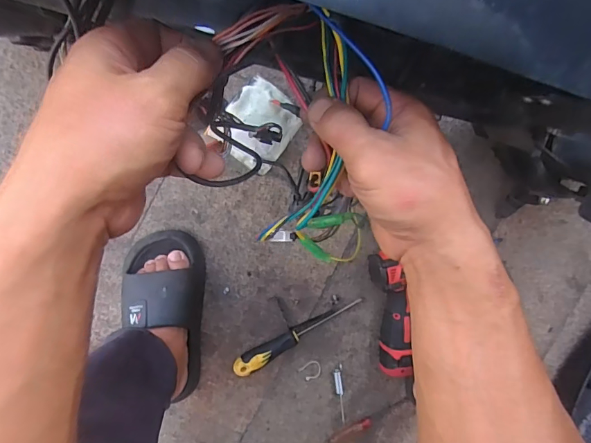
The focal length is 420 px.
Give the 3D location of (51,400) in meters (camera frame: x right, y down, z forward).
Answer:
(-0.098, 0.072, 0.169)

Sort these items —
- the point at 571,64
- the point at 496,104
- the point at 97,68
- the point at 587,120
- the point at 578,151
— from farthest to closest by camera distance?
the point at 578,151 → the point at 496,104 → the point at 587,120 → the point at 571,64 → the point at 97,68

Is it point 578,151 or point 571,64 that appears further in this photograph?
point 578,151

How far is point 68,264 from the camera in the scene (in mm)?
173

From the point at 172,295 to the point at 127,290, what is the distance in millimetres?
65

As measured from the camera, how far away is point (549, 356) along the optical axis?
2.356 feet

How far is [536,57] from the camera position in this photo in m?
0.20

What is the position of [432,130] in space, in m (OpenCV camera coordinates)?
(0.074, -0.049, 0.226)

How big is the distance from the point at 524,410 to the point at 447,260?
8.0 cm

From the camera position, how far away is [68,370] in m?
0.18

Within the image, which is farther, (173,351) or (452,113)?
(173,351)

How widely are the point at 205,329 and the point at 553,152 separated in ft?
1.70

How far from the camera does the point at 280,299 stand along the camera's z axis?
65.4 centimetres

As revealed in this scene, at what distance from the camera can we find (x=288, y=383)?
0.68 m

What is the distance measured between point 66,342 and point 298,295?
50.1cm

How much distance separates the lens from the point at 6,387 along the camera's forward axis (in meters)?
0.16

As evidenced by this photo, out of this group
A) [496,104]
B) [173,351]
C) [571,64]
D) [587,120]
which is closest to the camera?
[571,64]

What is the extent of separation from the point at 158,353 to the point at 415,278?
402 millimetres

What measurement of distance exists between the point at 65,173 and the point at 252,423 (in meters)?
0.62

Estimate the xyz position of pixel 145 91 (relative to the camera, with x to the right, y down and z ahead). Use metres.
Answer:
(-0.063, -0.055, 0.175)

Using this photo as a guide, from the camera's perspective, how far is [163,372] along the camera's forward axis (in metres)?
0.52

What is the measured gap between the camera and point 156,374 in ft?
1.64

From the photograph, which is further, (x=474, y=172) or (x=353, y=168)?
(x=474, y=172)
